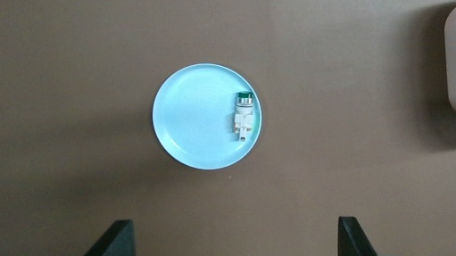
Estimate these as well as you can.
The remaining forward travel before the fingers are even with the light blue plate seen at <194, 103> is 43.5 centimetres.
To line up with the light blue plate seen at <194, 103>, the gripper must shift left.
